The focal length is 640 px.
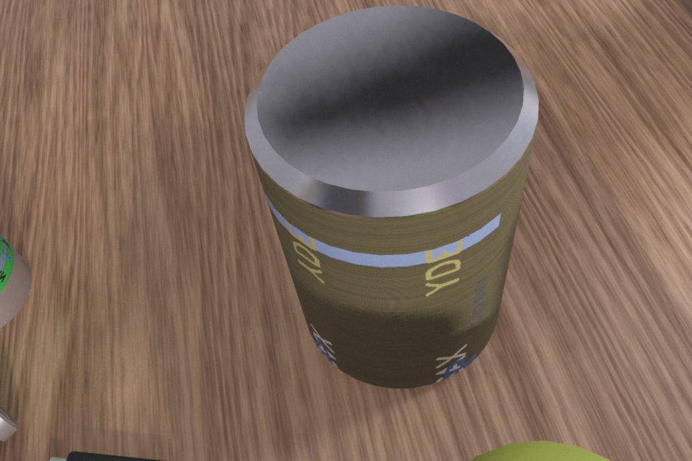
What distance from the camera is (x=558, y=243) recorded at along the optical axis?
0.845 ft

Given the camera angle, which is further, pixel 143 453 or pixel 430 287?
pixel 143 453

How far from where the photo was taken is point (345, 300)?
179mm

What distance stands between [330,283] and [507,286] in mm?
100

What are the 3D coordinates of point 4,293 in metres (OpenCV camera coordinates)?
(-0.135, 0.025, 0.255)

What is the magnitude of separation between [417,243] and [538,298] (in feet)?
0.365

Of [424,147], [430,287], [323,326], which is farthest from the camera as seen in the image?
[323,326]

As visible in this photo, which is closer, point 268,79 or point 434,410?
point 268,79

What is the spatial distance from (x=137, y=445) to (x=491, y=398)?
0.411 feet

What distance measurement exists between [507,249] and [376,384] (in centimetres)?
7.2

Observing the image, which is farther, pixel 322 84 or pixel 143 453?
pixel 143 453

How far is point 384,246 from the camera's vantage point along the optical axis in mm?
152

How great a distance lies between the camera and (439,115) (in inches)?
6.01

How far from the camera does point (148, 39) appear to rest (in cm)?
36.0

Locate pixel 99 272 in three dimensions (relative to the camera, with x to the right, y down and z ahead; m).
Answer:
(-0.104, 0.018, 0.271)

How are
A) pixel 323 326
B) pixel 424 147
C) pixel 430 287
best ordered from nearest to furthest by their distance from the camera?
pixel 424 147 < pixel 430 287 < pixel 323 326

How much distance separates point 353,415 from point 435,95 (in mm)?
121

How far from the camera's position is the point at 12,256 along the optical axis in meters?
0.261

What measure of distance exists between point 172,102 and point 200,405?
16.4 cm

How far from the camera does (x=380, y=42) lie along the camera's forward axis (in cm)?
17.0

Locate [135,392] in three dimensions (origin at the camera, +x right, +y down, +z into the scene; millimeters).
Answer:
(-78, 60, 238)

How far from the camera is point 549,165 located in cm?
28.1

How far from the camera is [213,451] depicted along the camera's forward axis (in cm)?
22.3
